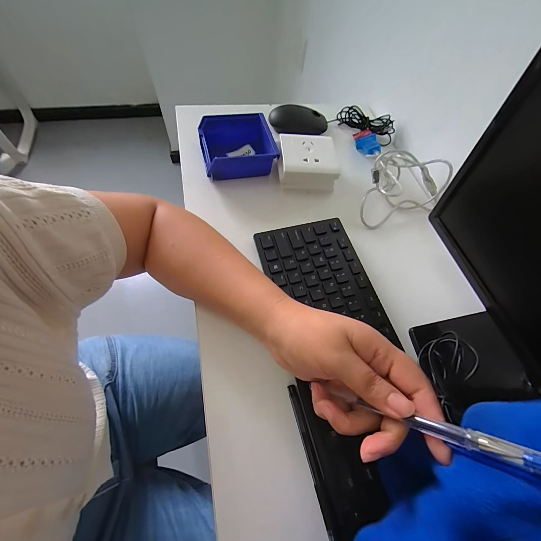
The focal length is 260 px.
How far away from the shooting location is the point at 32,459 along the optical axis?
211 mm

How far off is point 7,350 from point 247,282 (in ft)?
0.608

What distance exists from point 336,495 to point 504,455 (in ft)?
0.491

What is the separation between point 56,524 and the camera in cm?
22.2

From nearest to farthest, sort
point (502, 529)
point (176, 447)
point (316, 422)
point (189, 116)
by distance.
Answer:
point (502, 529), point (316, 422), point (176, 447), point (189, 116)

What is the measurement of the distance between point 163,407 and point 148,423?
0.097 ft

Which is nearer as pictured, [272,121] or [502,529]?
[502,529]

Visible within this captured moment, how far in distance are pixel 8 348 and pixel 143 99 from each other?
1.623 m

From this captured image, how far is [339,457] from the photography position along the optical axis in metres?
0.243

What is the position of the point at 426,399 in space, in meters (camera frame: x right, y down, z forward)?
(0.105, 0.087, 0.177)

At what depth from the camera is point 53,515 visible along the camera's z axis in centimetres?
21.9

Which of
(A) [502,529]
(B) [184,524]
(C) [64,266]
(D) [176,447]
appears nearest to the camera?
(A) [502,529]

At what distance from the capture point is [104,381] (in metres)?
0.407

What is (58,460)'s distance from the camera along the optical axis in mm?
233

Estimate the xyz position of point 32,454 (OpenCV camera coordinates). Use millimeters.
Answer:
(-191, 147, 212)

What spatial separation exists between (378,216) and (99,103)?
5.467ft

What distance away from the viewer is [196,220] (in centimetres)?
30.1

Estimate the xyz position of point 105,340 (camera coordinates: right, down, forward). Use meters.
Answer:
(-0.297, 0.125, 0.475)

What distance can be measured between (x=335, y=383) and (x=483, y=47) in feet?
2.413

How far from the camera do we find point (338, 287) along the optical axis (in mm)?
326

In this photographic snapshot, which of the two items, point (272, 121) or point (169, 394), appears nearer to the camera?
point (169, 394)

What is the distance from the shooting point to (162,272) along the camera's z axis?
0.297 meters

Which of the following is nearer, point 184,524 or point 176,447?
point 184,524
